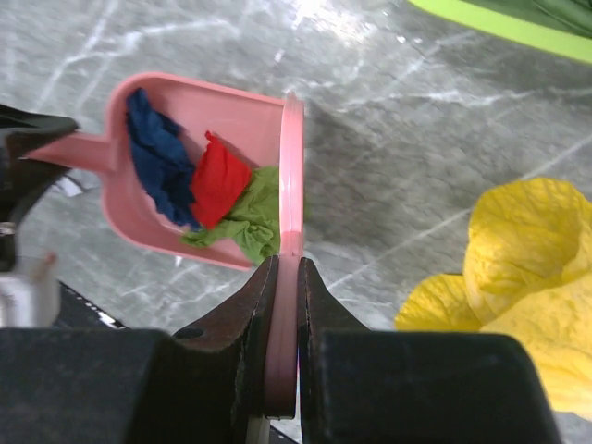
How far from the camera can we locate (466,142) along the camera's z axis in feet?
0.818

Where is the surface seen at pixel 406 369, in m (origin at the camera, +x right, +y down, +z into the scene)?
(0.009, 0.013, 0.031)

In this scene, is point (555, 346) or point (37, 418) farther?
point (555, 346)

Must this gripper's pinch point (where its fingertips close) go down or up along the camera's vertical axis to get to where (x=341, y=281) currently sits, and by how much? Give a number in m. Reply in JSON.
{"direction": "down", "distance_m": 0.033}

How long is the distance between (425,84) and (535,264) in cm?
13.7

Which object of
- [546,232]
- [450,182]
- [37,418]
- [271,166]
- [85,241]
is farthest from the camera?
[85,241]

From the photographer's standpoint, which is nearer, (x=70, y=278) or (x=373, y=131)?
(x=373, y=131)

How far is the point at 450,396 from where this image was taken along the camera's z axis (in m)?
0.029

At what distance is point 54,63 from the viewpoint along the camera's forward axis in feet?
1.009

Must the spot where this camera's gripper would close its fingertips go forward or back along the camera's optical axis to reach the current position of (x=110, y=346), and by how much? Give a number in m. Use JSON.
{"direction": "back", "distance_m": 0.117}

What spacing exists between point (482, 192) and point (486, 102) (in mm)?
62

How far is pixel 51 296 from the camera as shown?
15.7cm

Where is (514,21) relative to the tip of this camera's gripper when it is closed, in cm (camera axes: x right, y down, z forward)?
(9.7, -10.4, 0.7)

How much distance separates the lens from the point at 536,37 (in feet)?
0.512

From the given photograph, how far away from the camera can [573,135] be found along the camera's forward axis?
23.2 centimetres

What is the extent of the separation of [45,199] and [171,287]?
153 mm

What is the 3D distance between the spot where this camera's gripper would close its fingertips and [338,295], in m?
0.171

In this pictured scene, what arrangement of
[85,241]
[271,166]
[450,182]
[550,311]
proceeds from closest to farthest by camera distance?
1. [550,311]
2. [450,182]
3. [271,166]
4. [85,241]

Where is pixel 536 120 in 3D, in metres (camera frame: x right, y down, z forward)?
(0.153, -0.065, 0.235)

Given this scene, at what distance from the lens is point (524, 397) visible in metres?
0.030

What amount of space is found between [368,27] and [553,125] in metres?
0.137

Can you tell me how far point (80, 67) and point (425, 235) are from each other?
1.033 ft

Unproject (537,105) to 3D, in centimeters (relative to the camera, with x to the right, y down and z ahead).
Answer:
(15.2, -7.4, 23.2)

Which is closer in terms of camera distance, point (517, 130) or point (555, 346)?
point (555, 346)

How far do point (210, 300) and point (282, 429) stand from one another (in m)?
0.160

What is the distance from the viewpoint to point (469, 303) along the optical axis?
269 mm

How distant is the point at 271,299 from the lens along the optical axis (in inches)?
3.85
